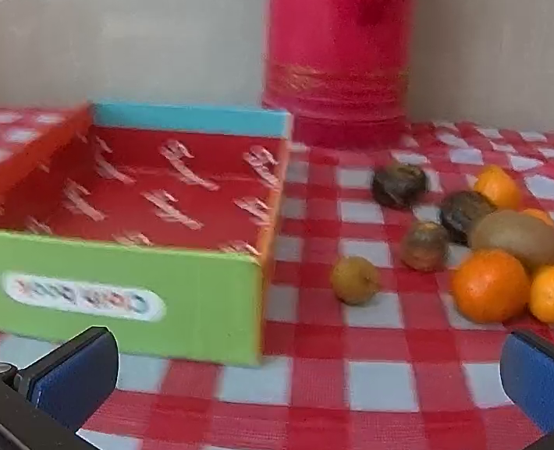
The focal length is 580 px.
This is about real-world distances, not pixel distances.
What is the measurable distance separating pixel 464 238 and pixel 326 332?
13.8 cm

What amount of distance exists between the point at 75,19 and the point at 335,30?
350 mm

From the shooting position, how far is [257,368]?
0.860ft

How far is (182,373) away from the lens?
25.6 cm

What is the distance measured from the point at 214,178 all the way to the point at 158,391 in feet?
0.81

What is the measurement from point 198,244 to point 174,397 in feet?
0.45

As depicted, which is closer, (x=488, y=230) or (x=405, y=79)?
(x=488, y=230)

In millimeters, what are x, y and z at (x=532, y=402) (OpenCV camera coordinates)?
(57, 41, 119)

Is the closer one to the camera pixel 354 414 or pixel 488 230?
pixel 354 414

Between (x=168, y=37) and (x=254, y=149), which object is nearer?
(x=254, y=149)

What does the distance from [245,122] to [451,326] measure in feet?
0.78

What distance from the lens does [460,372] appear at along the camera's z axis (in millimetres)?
261

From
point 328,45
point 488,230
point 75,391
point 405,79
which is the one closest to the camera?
point 75,391

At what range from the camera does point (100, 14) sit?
0.65m

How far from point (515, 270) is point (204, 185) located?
0.825 ft

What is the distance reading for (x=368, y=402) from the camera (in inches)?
9.59

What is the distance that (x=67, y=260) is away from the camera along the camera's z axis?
0.24 metres

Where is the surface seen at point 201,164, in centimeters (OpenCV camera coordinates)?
(-6.1, -4.9, 46.8)

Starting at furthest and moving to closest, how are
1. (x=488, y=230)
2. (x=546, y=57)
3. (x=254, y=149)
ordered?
(x=546, y=57) → (x=254, y=149) → (x=488, y=230)

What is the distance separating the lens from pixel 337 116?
526 millimetres

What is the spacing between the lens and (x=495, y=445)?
214 millimetres

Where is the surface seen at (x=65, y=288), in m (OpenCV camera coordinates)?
(-0.095, 0.029, 0.249)

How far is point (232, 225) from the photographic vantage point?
392 millimetres
